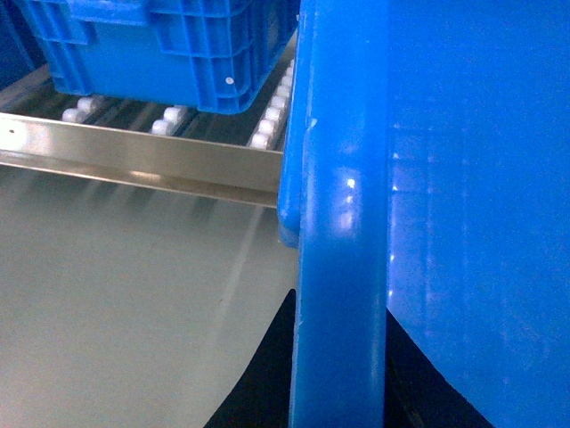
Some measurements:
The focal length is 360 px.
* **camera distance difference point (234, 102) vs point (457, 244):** 12.2 inches.
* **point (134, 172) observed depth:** 21.7 inches.
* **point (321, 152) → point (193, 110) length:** 22.2 inches.
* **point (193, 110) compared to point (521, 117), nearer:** Point (521, 117).
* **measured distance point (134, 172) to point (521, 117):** 19.9 inches.
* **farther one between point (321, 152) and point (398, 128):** Point (398, 128).
